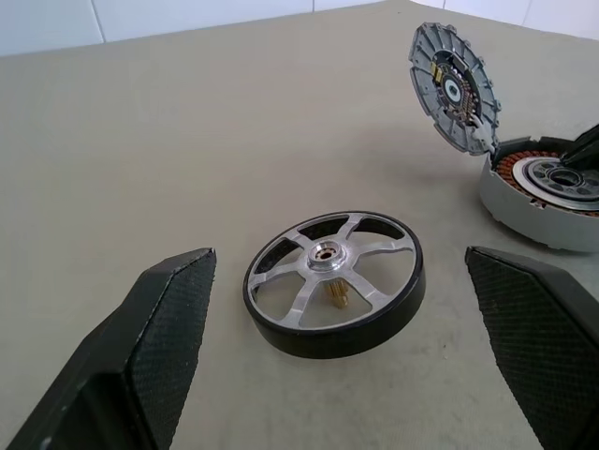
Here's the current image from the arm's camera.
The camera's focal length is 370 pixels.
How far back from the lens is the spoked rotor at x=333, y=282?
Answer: 16.5 cm
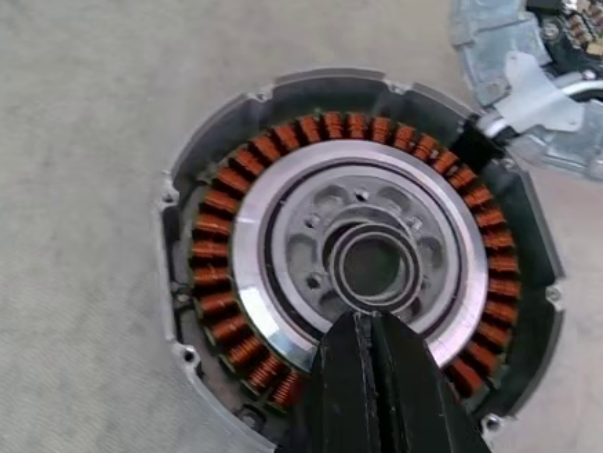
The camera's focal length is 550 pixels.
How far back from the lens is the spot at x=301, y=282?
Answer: 11.9 cm
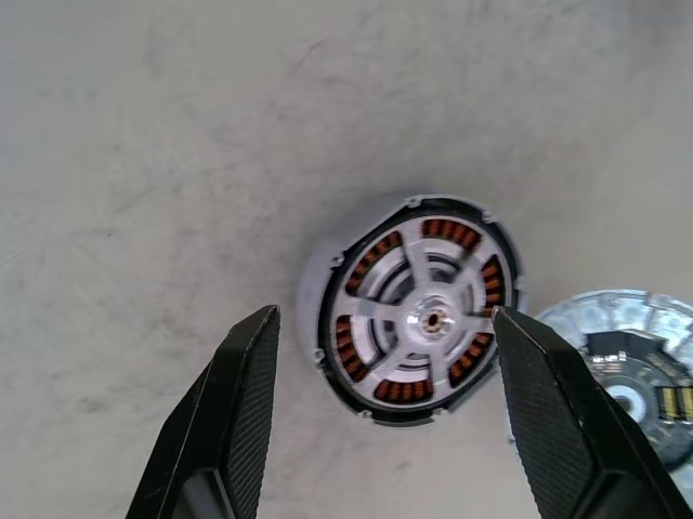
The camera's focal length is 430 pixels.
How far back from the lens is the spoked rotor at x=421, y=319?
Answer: 15.3 cm
